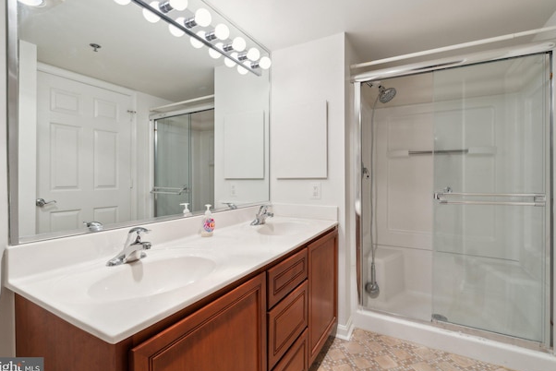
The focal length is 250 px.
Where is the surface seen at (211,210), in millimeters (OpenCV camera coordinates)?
(-425, 160, 1616)

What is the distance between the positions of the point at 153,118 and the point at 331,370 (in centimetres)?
176

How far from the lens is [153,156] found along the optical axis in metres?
1.27

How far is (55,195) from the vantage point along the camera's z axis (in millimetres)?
937

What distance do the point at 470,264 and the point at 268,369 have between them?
173 cm

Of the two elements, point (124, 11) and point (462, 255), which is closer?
point (124, 11)

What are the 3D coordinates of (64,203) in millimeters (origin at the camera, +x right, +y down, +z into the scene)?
(-810, 67, 957)

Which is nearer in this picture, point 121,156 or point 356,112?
point 121,156

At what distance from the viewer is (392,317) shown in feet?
6.23

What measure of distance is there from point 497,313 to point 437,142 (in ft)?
4.08

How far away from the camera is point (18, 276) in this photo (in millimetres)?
795

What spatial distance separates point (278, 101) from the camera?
2055 mm

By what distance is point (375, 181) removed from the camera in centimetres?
261

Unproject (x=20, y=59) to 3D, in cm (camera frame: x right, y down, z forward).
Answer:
(-85, -42, 82)

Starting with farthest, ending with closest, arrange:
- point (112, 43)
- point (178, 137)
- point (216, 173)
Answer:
point (216, 173) → point (178, 137) → point (112, 43)

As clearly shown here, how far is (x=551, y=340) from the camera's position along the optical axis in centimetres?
154

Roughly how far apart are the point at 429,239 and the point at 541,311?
90 cm

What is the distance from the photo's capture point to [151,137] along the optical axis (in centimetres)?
126

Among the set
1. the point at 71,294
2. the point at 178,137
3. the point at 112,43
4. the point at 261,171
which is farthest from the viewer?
the point at 261,171

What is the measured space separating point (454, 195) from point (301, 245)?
53.4 inches

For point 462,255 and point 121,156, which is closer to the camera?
point 121,156

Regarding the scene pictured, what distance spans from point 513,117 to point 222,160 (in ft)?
6.58

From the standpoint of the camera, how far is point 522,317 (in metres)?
1.68
